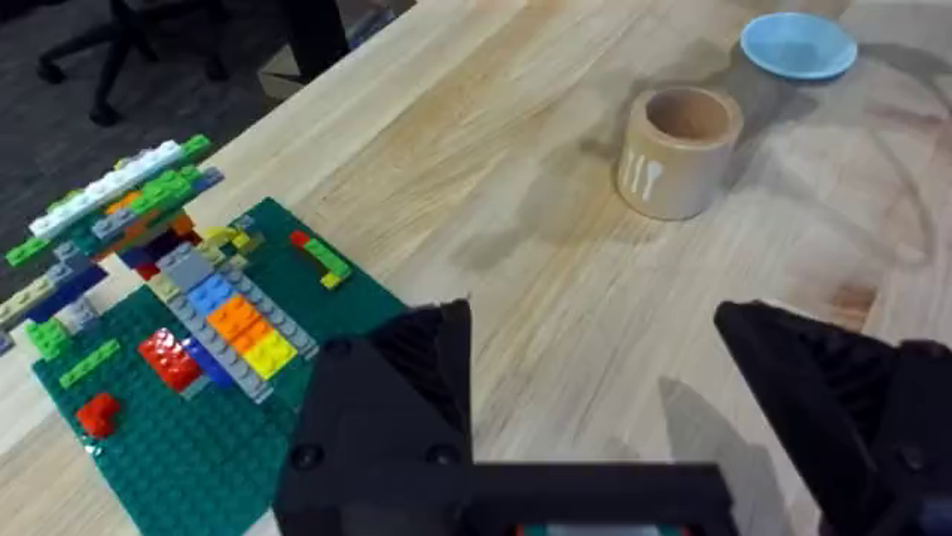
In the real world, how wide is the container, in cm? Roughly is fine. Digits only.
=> 6
